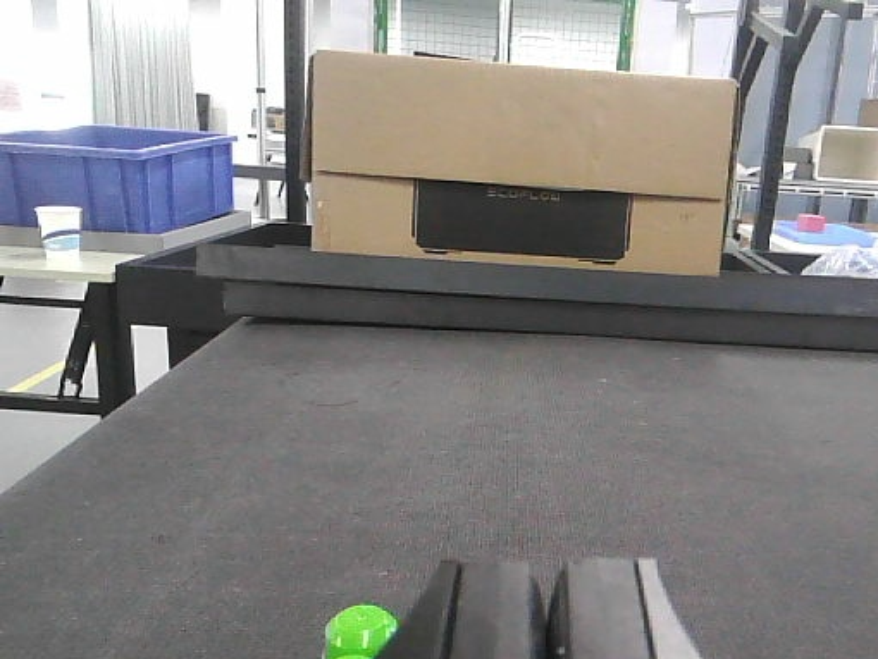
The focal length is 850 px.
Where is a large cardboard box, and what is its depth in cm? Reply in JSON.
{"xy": [517, 164], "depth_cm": 91.2}
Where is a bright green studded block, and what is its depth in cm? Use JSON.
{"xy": [350, 646], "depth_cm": 31.8}
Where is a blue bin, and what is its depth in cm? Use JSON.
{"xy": [117, 179], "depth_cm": 139.7}
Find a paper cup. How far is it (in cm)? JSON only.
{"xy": [55, 226], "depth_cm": 133.7}
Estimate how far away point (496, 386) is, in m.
0.763
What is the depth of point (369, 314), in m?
0.926
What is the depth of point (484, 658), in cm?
8.7
